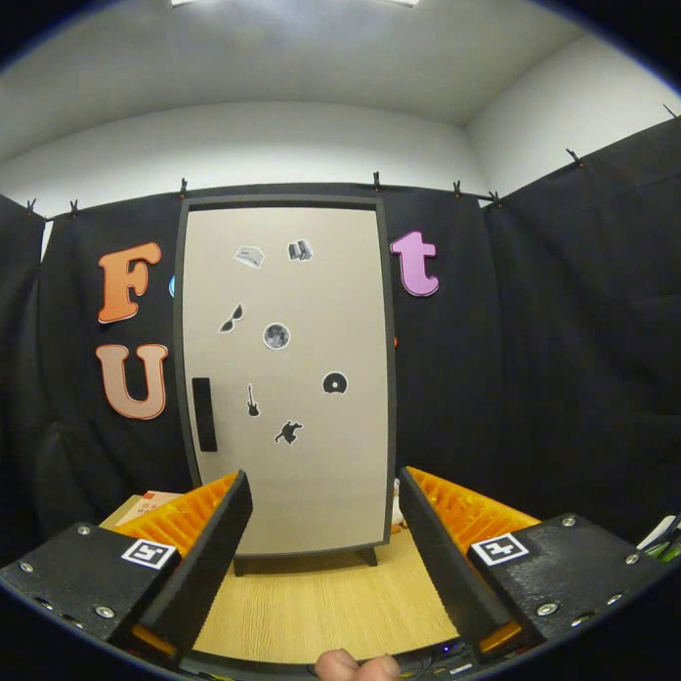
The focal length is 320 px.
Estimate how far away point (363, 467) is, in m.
0.447
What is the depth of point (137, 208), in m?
0.997
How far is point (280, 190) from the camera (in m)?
1.042
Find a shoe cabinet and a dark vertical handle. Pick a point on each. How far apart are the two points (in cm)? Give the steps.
Shoe cabinet: at (286, 378), depth ~ 43.4 cm
Dark vertical handle: at (203, 414), depth ~ 41.7 cm
Difference across the image ~ 13.1 cm
Depth difference = 43.4 - 41.7 = 1.7 cm
Distance = sqrt(difference across the image**2 + depth difference**2) = sqrt(13.1**2 + 1.7**2) = 13.2 cm
